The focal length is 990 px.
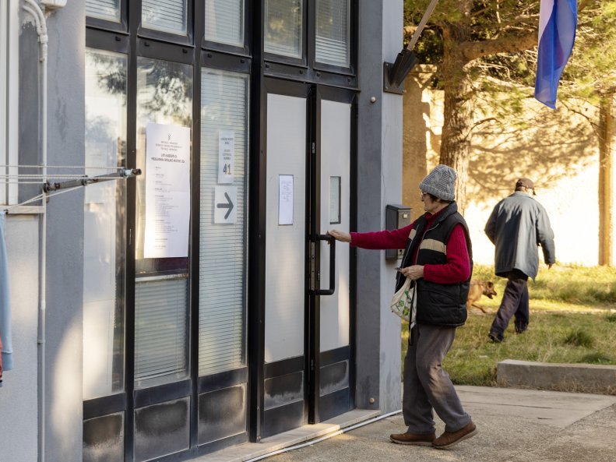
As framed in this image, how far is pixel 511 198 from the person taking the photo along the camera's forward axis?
12.0 m

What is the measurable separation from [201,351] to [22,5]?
2550 mm

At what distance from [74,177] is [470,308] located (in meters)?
9.68

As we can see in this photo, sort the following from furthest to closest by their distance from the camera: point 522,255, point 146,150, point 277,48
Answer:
1. point 522,255
2. point 277,48
3. point 146,150

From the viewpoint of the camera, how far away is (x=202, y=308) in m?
6.37

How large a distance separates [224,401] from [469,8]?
10003 mm

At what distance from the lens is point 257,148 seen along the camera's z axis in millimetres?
6743

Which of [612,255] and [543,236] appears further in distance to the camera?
[612,255]

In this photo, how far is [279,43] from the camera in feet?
23.0

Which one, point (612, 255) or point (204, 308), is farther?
point (612, 255)

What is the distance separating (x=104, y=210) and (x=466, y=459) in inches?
113

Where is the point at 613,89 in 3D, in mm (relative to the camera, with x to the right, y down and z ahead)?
(4639, -2142, 15096)

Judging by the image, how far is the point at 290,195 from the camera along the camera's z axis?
713 cm

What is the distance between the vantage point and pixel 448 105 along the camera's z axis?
17778mm

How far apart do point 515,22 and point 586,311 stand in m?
4.52

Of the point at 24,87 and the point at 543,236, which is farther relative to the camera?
the point at 543,236

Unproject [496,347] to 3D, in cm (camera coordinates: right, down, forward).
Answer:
(211, 130, 1114)

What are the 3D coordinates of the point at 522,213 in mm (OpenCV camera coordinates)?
(2530, -202, 11739)

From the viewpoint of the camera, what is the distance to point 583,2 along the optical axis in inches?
530

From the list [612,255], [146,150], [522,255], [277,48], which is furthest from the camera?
[612,255]

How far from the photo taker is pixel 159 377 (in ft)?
19.8

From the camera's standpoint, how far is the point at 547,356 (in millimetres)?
10036

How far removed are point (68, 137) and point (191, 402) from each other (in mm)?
2018
